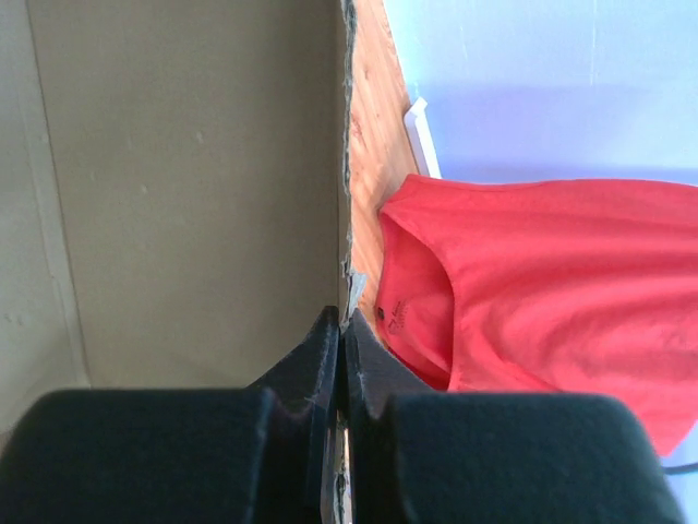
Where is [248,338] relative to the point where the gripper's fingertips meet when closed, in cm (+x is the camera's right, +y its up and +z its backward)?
(-4.3, -2.0, -6.4)

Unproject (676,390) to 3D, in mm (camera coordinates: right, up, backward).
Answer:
(343, -136, -436)

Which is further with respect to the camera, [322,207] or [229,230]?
[229,230]

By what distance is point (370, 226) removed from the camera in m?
0.576

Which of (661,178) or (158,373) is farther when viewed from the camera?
(661,178)

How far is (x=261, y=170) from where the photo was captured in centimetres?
19.0

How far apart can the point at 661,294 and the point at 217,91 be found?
0.450 m

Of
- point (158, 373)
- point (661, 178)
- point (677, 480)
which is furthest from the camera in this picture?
point (661, 178)

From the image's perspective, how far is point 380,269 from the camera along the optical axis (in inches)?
24.05

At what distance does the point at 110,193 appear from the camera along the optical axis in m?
0.225

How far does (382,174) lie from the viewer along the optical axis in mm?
586

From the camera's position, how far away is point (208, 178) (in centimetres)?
20.1

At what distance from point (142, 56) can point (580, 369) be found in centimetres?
49.4

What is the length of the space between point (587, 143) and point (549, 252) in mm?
232

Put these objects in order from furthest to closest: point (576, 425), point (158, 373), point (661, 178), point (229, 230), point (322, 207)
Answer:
point (661, 178) → point (158, 373) → point (229, 230) → point (322, 207) → point (576, 425)

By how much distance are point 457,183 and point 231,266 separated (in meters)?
0.377

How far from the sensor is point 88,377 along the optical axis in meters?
0.268

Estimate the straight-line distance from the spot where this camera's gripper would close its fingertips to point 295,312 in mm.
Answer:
51

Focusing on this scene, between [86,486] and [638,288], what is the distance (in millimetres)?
506

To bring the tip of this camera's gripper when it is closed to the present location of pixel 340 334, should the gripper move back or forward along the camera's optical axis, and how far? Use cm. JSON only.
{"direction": "back", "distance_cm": 3.3}

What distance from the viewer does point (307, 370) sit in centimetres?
8.9

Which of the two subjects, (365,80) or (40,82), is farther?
(365,80)

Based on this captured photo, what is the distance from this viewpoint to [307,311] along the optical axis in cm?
19.3

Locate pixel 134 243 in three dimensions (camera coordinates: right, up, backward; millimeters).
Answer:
(-115, 8, -229)

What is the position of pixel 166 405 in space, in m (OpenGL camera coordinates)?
(-0.014, -0.011, -0.033)

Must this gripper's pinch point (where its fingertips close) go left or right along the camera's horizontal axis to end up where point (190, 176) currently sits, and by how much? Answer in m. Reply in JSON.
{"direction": "left", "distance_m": 0.069}

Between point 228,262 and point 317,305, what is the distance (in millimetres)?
53
